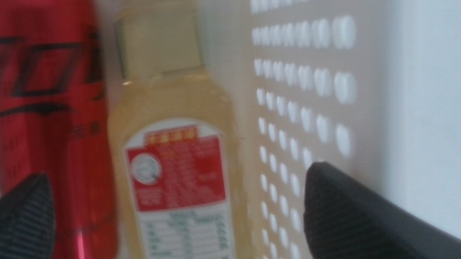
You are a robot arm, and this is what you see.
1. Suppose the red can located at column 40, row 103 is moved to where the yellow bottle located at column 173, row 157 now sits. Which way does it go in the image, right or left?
Right.
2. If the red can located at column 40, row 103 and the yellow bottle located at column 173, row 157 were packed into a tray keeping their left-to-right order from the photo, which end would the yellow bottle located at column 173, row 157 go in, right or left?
Right.
